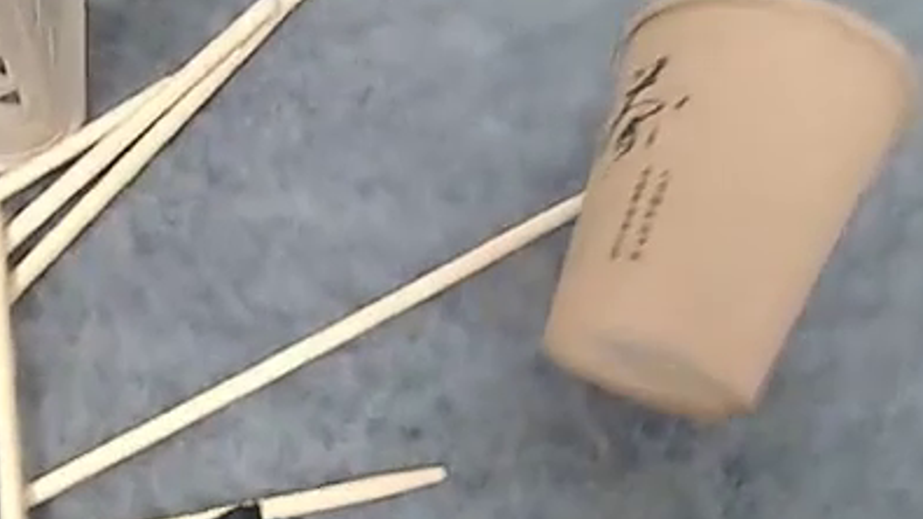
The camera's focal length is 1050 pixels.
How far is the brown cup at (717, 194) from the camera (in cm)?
25.5
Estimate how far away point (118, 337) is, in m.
0.290
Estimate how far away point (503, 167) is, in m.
0.311
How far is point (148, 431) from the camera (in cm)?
28.1
